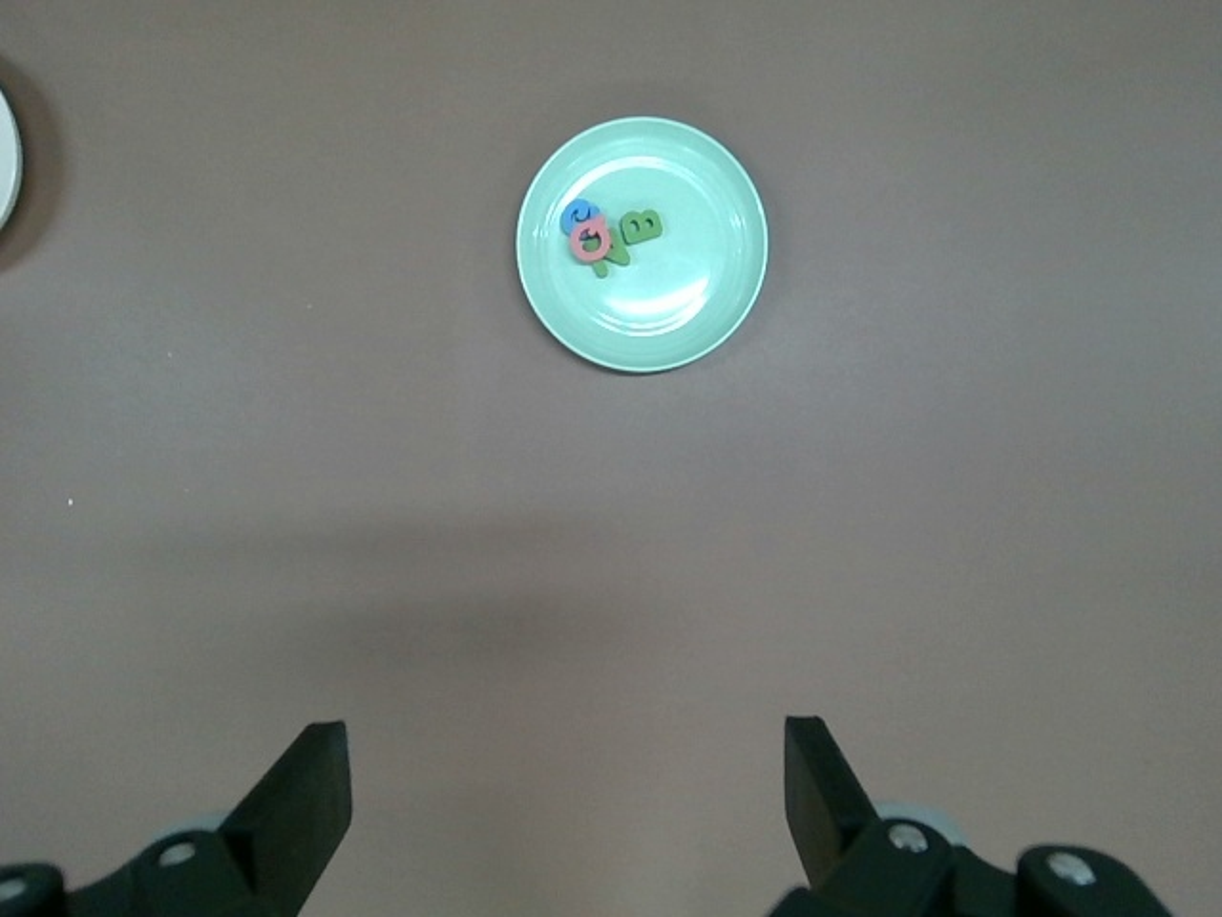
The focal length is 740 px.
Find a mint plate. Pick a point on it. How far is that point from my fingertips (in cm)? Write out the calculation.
Where the fingertips would meet: pixel (566, 730), depth ≈ 16.4 cm
Mint plate: pixel (669, 308), depth ≈ 60.1 cm
Ahead = object depth - fingertip depth = 60.1 - 16.4 = 43.7 cm
Right of the fingertips ≈ 5.4 cm
Down from the fingertips ≈ -18.4 cm
Total distance = √(ahead² + right² + down²) = √(43.7² + 5.4² + (-18.4)²) = 47.7 cm
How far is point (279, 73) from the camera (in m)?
0.597
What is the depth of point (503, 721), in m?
0.628
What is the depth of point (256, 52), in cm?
59.6
